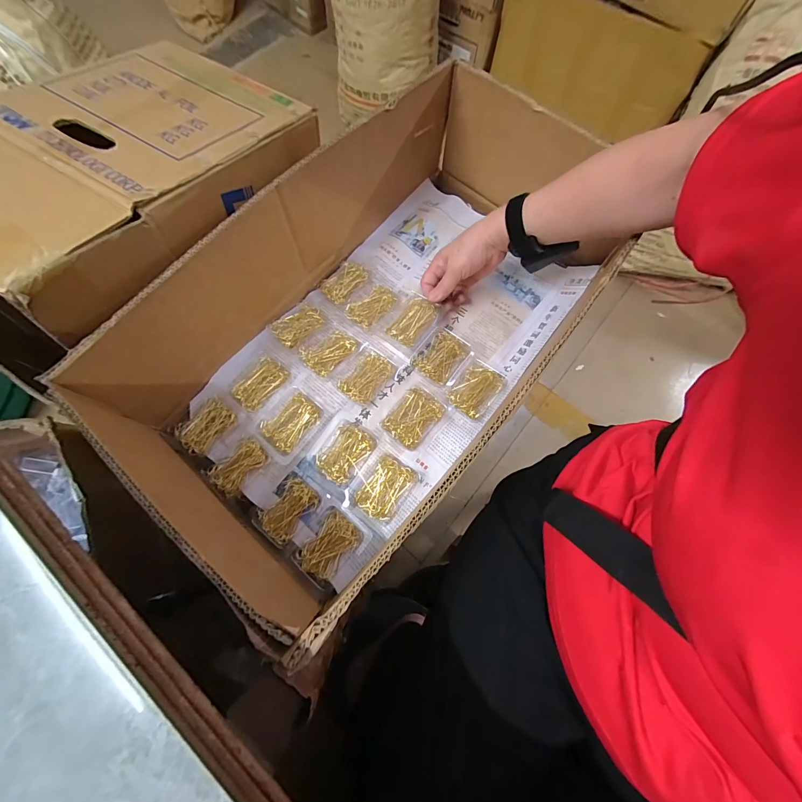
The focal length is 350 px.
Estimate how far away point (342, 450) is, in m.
0.440
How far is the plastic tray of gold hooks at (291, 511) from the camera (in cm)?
43.0
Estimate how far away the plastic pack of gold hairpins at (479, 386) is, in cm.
46.3
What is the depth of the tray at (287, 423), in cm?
44.9
